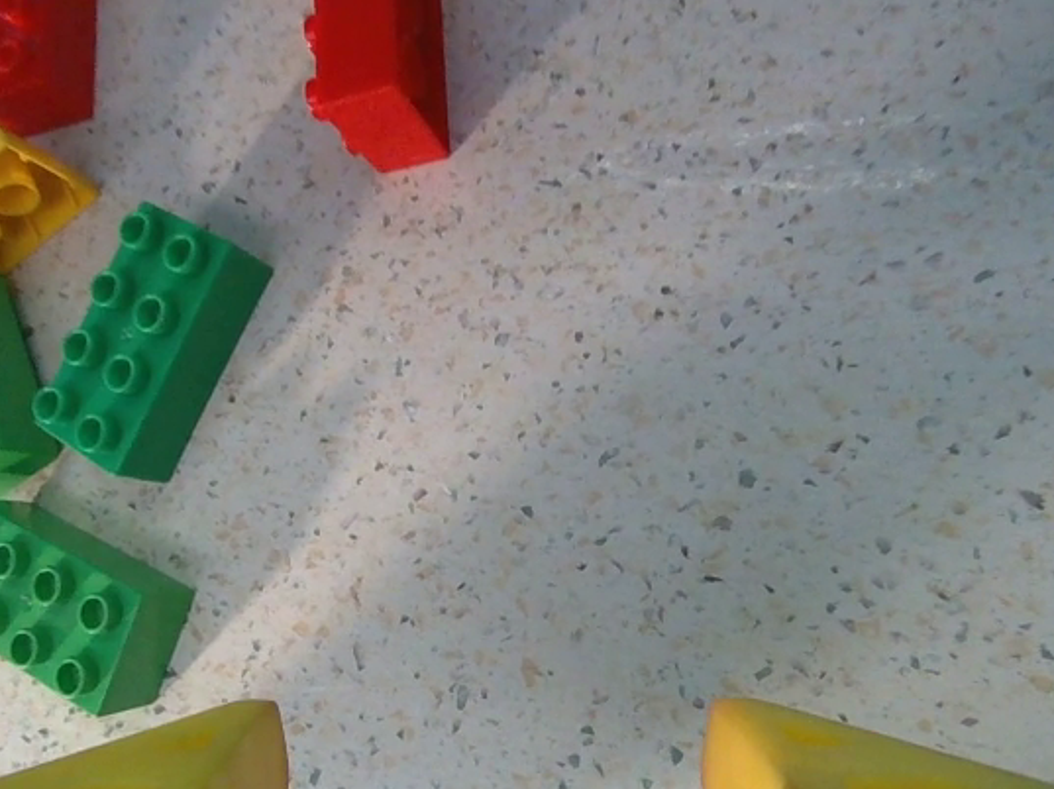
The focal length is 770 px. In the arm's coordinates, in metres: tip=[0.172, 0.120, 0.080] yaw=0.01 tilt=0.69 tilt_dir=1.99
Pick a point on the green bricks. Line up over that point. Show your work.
Green bricks: at (146, 340)
Where the gripper would land: (600, 673)
Offset right in the picture ≈ -0.104 m
Offset up in the picture ≈ 0.077 m
Picture right, in the arm's axes = (cos(yaw), sin(yaw)) = (cos(0.01), sin(0.01)) = (1.000, 0.010)
Picture up, in the arm's axes = (-sin(yaw), cos(yaw)) = (-0.010, 1.000)
Move = offset right · picture right + offset up · picture up = -0.104 · (1.000, 0.010) + 0.077 · (-0.010, 1.000) = (-0.105, 0.076) m
Goal = tip + move = (0.172, 0.120) + (-0.105, 0.076) = (0.067, 0.196) m
Distance to move = √((-0.105)² + 0.076²) = 0.130 m
Already lined up (within 0.02 m)? 0.130 ≥ 0.02, so no
